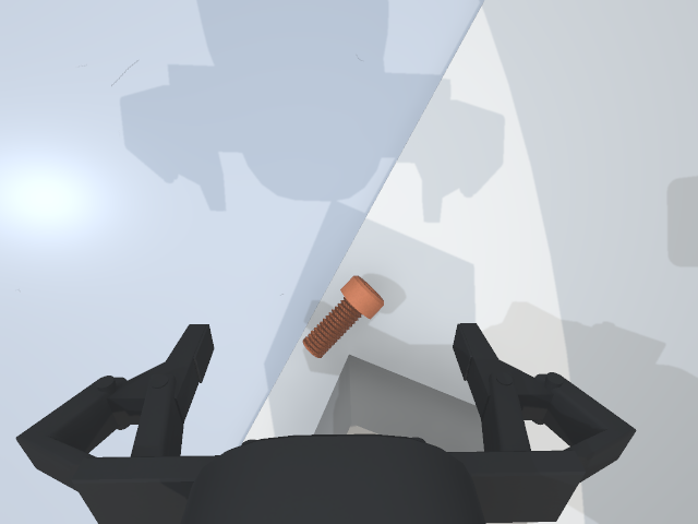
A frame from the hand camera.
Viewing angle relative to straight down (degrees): 7
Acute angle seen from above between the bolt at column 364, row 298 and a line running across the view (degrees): 46
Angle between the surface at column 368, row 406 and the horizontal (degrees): 90
